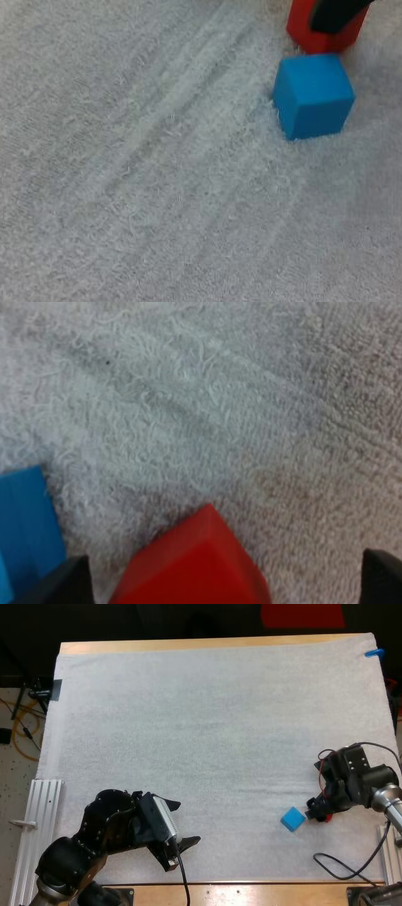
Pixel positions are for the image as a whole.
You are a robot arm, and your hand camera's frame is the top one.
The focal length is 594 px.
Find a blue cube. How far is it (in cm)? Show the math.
Location: (313, 95)
Endpoints: (308, 54), (318, 136)
Apparent size = √((318 − 308)² + (136 − 54)²) = 83 px
Actual size ≈ 5.4 cm
Depth = focal length × actual size ÷ apparent size = 594 × 5.4 ÷ 83 = 38.6 cm
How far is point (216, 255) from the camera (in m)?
0.35
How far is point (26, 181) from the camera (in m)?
0.37
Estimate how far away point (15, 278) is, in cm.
33.4
